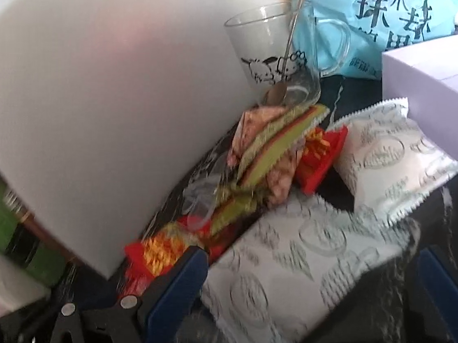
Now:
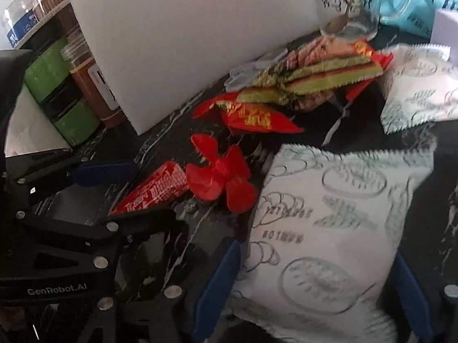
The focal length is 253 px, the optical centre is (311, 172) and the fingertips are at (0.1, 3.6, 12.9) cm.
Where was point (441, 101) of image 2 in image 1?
[416, 185]
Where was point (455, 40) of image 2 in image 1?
[412, 88]
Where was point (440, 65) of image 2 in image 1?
[406, 141]
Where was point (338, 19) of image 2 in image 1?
[276, 87]
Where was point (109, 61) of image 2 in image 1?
[48, 215]
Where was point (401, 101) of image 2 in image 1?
[372, 205]
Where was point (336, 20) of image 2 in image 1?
[273, 89]
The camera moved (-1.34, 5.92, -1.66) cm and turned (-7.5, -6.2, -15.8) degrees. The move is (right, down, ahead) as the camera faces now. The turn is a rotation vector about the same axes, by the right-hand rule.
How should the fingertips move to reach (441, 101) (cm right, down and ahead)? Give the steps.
Match in image 1: (416, 185)
Lens distortion: too large to triangulate
Depth by eye ≈ 15.6 cm
Right of the camera ≈ 9.1 cm
Down from the camera ≈ -5.0 cm
From the fingertips = (right, down, depth) - fingertips = (9.1, -5.0, 15.6) - (0.1, 3.6, 12.9) = (9.0, -8.6, 2.7) cm
Is that point where the fingertips would close? no
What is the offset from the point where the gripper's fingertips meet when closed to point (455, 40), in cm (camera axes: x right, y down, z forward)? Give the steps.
Match in image 1: (412, 88)
Lens distortion: too large to triangulate
Depth by eye ≈ 18.5 cm
Right of the camera ≈ 13.5 cm
Down from the camera ≈ -12.4 cm
From the fingertips = (right, down, depth) - fingertips = (13.5, -12.4, 18.5) - (0.1, 3.6, 12.9) = (13.4, -16.0, 5.6) cm
Is that point where the fingertips would close? no
